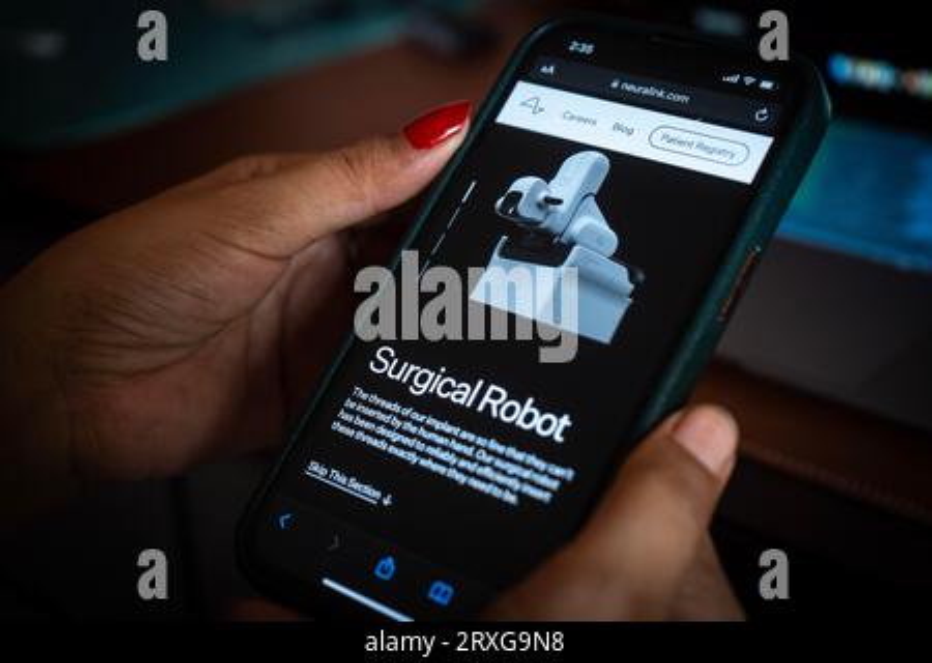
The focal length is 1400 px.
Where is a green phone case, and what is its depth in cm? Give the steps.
Position in the image: (709, 305)
Edge pixels: (237, 537), (829, 110)
Apparent span = √((829 − 237)² + (537 − 110)²) = 730 px
True span ≈ 14.5 cm
Distance from the camera = focal length × true span / apparent span = 1400 × 14.5 / 730 = 27.8 cm
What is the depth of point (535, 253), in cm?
29.5
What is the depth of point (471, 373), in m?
0.287
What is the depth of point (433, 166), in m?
0.314
